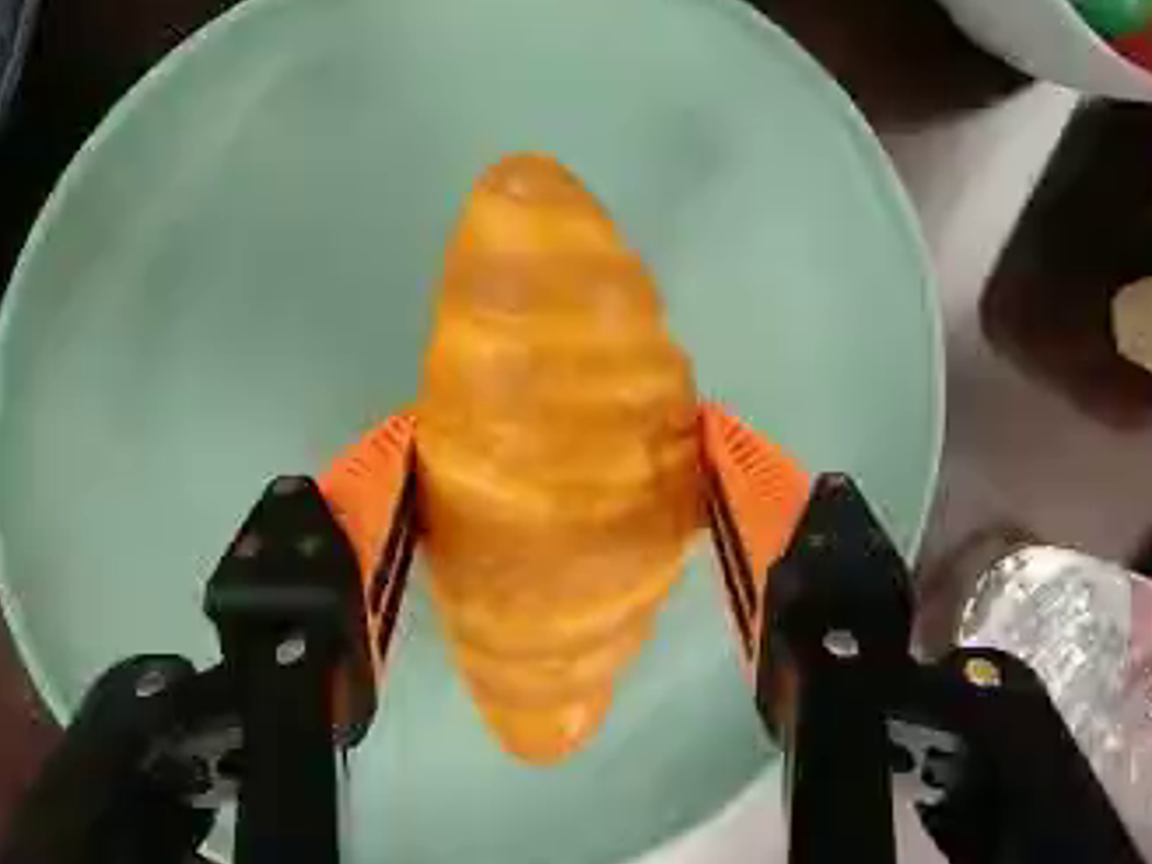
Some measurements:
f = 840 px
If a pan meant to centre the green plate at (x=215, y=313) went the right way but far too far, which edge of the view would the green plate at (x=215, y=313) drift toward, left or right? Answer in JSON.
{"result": "right"}

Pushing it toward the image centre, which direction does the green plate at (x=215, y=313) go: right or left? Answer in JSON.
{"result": "right"}

